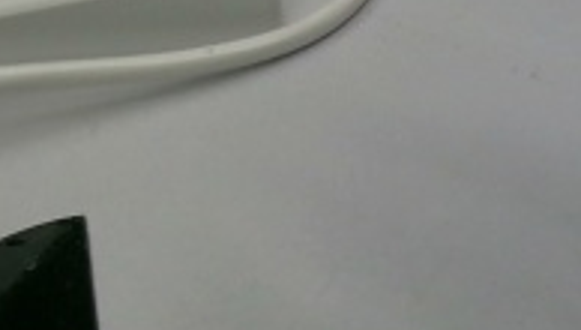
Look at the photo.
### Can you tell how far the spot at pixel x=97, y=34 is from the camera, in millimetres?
178 mm.

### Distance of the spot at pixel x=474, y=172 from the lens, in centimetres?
15.2 cm.

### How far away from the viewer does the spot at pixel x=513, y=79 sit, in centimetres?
17.2 cm.

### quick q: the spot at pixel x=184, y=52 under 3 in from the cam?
No.

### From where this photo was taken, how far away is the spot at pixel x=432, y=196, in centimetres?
14.8 cm.

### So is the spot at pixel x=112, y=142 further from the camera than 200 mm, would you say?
No.

